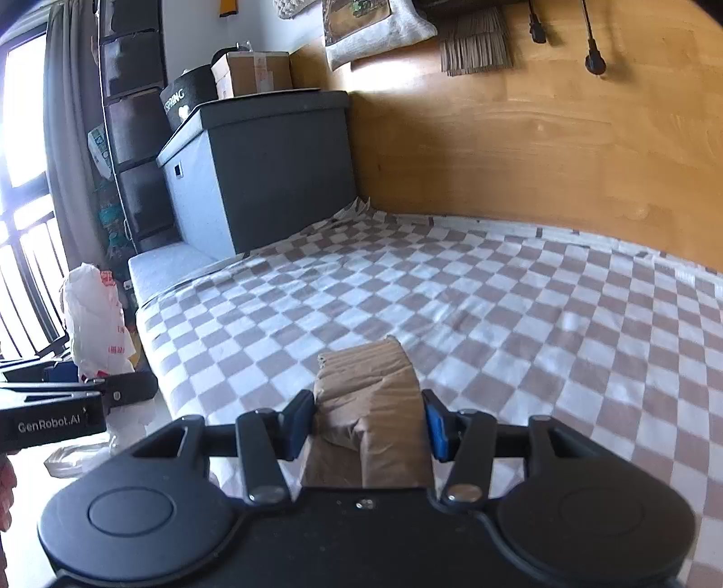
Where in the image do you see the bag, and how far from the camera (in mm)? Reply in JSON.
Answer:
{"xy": [95, 326], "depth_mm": 167}

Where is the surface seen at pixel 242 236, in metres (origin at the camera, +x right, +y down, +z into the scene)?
(-0.265, -0.163, 0.657)

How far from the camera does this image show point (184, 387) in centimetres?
32.9

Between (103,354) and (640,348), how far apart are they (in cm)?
47.6

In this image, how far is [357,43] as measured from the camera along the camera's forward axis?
0.511 m

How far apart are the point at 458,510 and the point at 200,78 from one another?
3.767 ft

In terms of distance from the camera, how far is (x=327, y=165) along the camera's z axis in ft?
2.427

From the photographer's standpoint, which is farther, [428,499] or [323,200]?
[323,200]

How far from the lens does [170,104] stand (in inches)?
32.41

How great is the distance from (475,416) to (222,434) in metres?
0.075

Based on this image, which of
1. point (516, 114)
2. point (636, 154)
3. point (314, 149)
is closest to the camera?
point (636, 154)

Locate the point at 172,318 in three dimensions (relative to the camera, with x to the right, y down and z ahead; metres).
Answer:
(-0.324, 0.007, 0.488)

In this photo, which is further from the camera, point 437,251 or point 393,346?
point 437,251

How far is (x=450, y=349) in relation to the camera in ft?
1.096

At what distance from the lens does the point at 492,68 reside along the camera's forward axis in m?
0.440

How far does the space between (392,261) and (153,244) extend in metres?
1.101

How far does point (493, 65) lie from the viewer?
422mm

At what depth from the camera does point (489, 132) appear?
521mm
